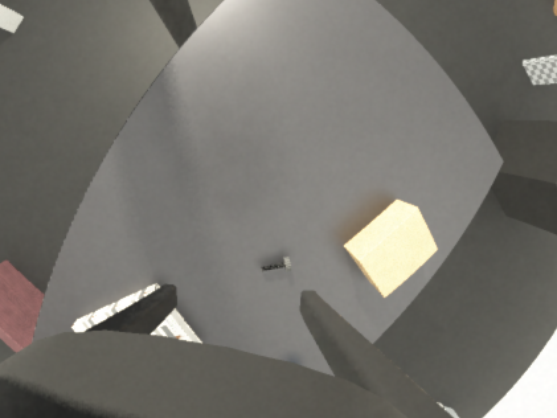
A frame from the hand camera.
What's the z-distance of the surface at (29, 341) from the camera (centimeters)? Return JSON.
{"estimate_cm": 75.7}
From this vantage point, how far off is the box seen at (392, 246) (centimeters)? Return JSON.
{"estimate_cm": 31.6}
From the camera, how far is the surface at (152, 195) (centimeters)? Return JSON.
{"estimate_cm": 31.0}
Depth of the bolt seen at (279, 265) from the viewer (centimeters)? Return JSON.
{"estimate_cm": 34.2}
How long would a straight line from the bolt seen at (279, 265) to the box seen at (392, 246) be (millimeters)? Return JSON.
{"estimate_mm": 145}
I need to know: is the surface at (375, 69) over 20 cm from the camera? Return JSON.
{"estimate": true}
